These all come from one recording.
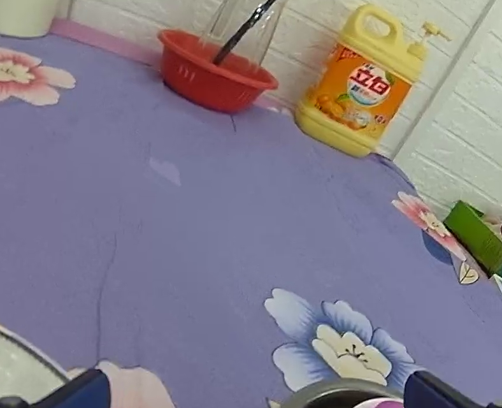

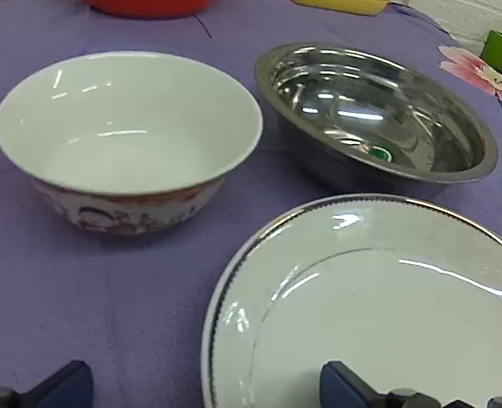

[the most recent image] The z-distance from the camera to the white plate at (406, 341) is eighteen centimetres.
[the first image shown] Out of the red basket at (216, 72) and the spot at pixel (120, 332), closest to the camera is the spot at pixel (120, 332).
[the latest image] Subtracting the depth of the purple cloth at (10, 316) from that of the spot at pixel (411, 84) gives thirteen centimetres.
